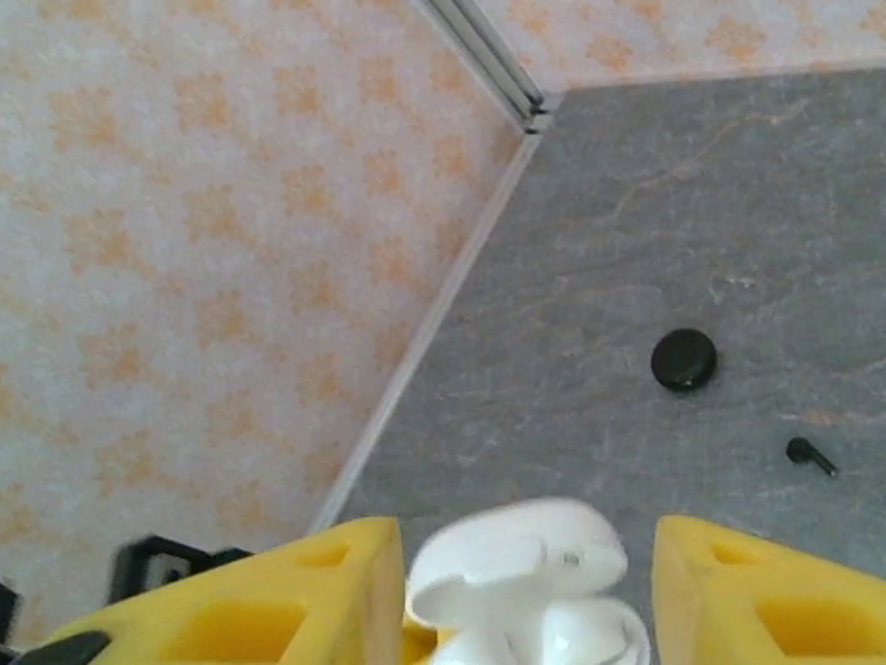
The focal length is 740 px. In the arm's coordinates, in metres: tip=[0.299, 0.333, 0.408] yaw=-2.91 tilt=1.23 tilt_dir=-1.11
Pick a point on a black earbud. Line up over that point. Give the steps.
Black earbud: pixel (813, 455)
Going straight down, the gripper lands: below the image
Gap right in the image ≈ -0.028 m
Gap up in the image ≈ 0.182 m
Image right, in the arm's axes = (cos(yaw), sin(yaw)) = (cos(-2.91), sin(-2.91)) = (-0.973, -0.230)
Image up, in the arm's axes = (-sin(yaw), cos(yaw)) = (0.230, -0.973)
Move = gap right × image right + gap up × image up = -0.028 × (-0.973, -0.230) + 0.182 × (0.230, -0.973) = (0.069, -0.171) m
Goal = tip + move = (0.299, 0.333) + (0.069, -0.171) = (0.368, 0.162) m
Length of the move = √(0.069² + (-0.171)²) = 0.184 m
Lined up before moving (within 0.02 m)? 0.184 ≥ 0.02, so no
